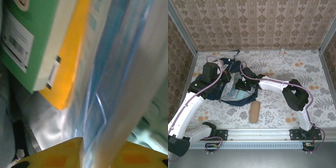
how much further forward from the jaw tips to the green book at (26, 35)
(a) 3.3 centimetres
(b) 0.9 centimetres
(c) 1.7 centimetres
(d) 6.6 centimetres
d
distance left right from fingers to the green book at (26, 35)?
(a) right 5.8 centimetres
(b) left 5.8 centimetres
b
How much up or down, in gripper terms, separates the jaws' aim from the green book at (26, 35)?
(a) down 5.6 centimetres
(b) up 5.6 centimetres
b
